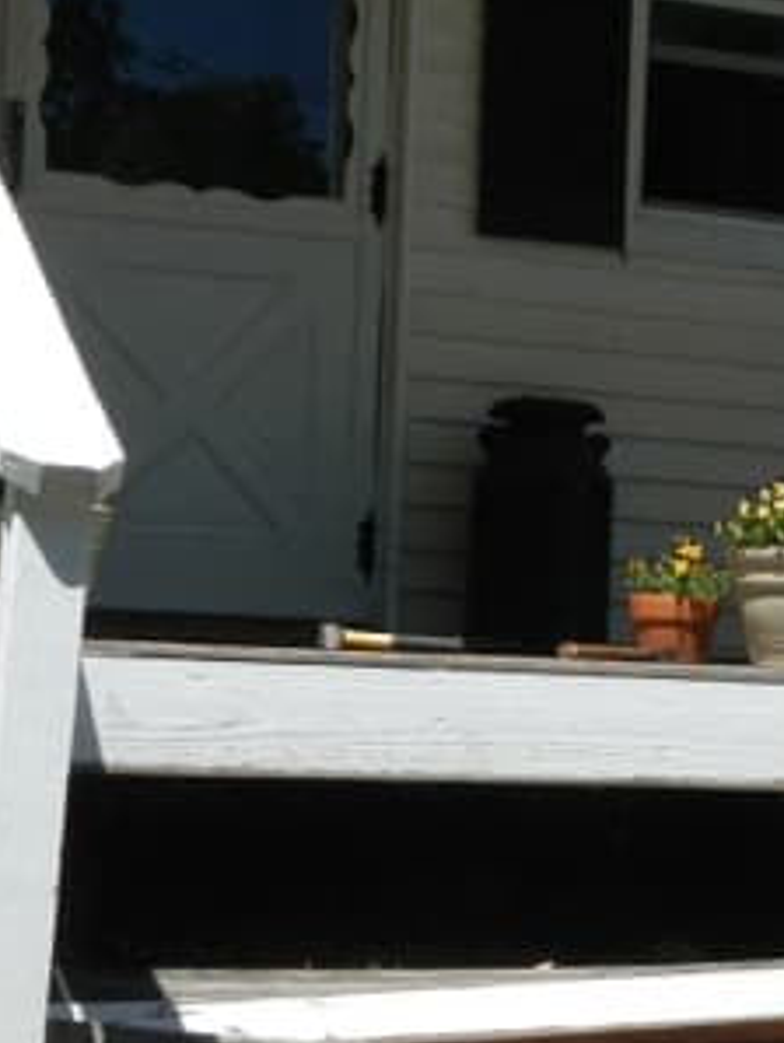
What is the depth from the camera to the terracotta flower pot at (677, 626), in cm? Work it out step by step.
Edges: (627, 618), (717, 618)
Real span across the line of sight ≈ 24.4 cm
Apparent span = 717 - 627 = 90 px
Focal length ≈ 2740 px
Depth = focal length · real span / apparent span = 2740 · 24.4 / 90 = 742.8 cm
